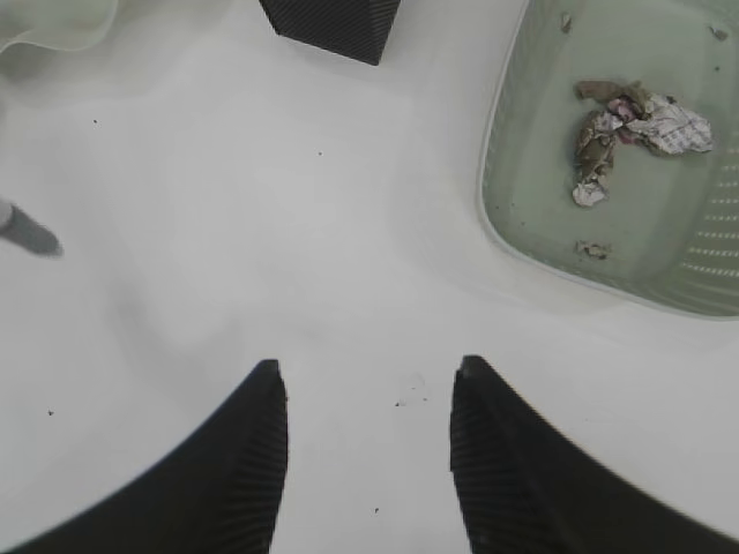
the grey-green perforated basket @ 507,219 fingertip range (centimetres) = 25.1
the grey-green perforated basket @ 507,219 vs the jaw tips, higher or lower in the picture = higher
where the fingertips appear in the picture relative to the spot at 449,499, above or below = above
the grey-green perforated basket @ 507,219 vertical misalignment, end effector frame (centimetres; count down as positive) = 5.3
